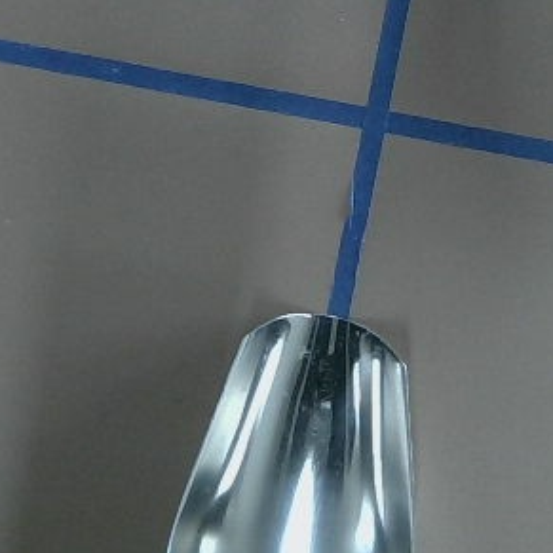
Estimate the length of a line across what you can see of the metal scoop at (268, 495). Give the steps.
True span ≈ 9.4 cm
Endpoints: (183, 495), (411, 495)
Span in the image = 411 − 183 = 228 px
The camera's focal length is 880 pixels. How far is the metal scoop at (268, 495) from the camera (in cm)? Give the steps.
Depth = focal length × true span ÷ span in the image = 880 × 9.4 ÷ 228 = 36.3 cm
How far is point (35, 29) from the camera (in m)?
0.39
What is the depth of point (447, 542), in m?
0.39
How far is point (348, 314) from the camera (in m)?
0.39
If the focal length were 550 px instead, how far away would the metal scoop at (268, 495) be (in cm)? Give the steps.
Depth = focal length × true span ÷ span in the image = 550 × 9.4 ÷ 228 = 22.7 cm
